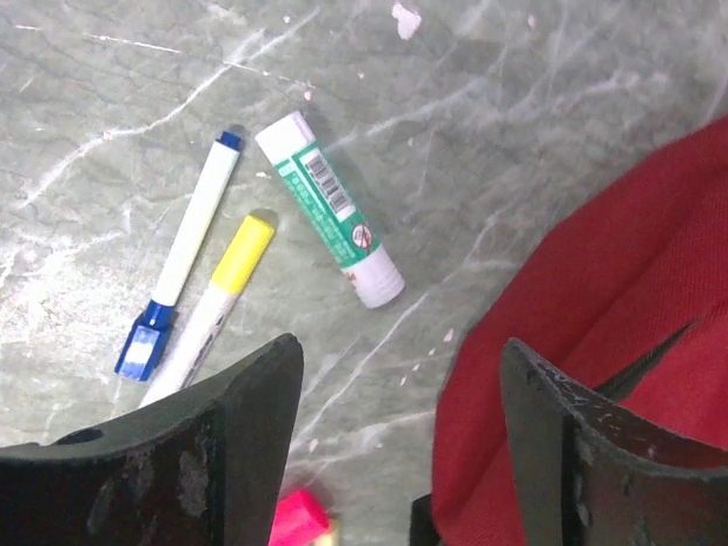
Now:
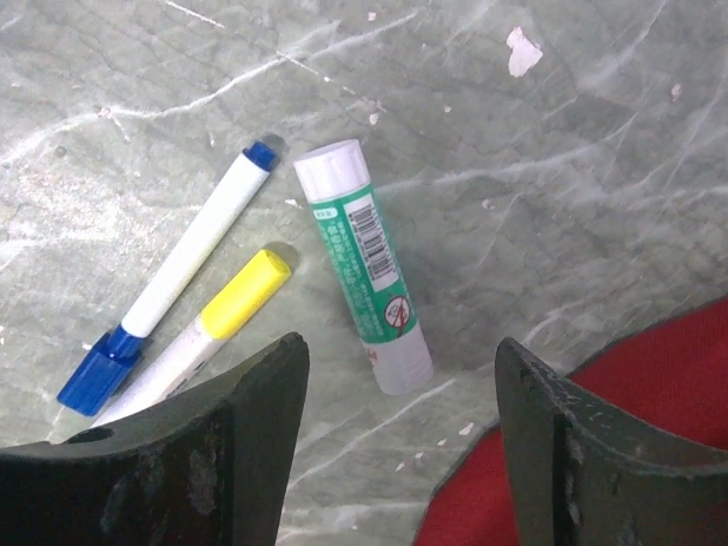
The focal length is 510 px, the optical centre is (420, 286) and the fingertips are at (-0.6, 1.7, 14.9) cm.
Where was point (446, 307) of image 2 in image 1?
[403, 234]
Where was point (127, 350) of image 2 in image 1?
[162, 319]
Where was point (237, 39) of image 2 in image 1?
[192, 59]
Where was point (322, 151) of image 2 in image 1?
[273, 124]
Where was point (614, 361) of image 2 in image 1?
[552, 250]
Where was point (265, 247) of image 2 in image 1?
[249, 214]
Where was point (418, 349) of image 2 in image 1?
[387, 265]
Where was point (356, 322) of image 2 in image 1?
[333, 254]
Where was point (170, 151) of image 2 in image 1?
[161, 155]
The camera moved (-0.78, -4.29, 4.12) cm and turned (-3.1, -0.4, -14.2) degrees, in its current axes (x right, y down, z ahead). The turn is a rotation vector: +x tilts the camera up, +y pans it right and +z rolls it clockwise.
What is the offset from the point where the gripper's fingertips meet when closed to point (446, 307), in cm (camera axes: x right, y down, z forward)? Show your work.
Match in image 1: (403, 234)
Lens distortion: small
Without the rotation = (403, 234) rotated by (3.1, 0.4, 14.2) degrees = (423, 204)
Disparity in y = 204 - 307 = -103 px
Pixels from centre = 204 - 286 = -82 px
Depth = (focal length * move down - pixels from centre * move ahead) / disparity = (510 * (-4.29) - (-82) * 4.12) / (-103) = (-2187.9 - (-337.84)) / (-103) = -1850.06 / (-103) = 18.0 cm
Right of the camera = (x - centre x) * depth / focal length = (446 - 420) * 18.0 / 510 = 0.9 cm
Down from the camera = (y - centre y) * depth / focal length = (307 - 286) * 18.0 / 510 = 0.7 cm
From the fingertips = (right, down, depth) - fingertips = (0.9, 0.7, 18.0) - (-0.6, 1.7, 14.9) = (1.5, -1.0, 3.1) cm
Would closing now pinch that exact spot? no
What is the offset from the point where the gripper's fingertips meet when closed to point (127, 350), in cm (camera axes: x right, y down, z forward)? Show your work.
Match in image 1: (162, 319)
Lens distortion: small
Without the rotation = (162, 319) rotated by (3.1, 0.4, 14.2) degrees = (169, 228)
Disparity in y = 228 - 350 = -122 px
Pixels from centre = 228 - 286 = -58 px
Depth = (focal length * move down - pixels from centre * move ahead) / disparity = (510 * (-4.29) - (-58) * 4.12) / (-122) = (-2187.9 - (-238.96)) / (-122) = -1948.94 / (-122) = 16.0 cm
Right of the camera = (x - centre x) * depth / focal length = (127 - 420) * 16.0 / 510 = -9.2 cm
Down from the camera = (y - centre y) * depth / focal length = (350 - 286) * 16.0 / 510 = 2.0 cm
From the fingertips = (right, down, depth) - fingertips = (-9.2, 2.0, 16.0) - (-0.6, 1.7, 14.9) = (-8.6, 0.3, 1.1) cm
Would closing now pinch that exact spot? no
